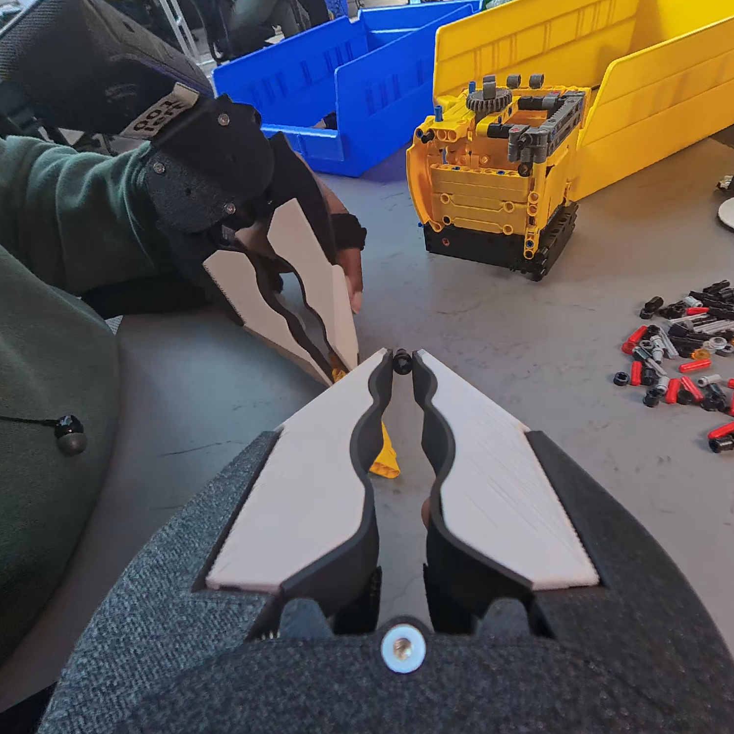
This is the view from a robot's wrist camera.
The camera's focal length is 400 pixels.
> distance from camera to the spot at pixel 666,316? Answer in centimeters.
23.1 centimeters
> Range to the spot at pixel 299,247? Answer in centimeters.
22.6 centimeters
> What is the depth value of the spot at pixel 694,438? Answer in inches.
7.0 inches
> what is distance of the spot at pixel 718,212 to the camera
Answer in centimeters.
28.9 centimeters
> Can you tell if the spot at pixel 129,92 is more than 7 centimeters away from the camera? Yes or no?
yes
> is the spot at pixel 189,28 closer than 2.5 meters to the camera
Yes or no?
no
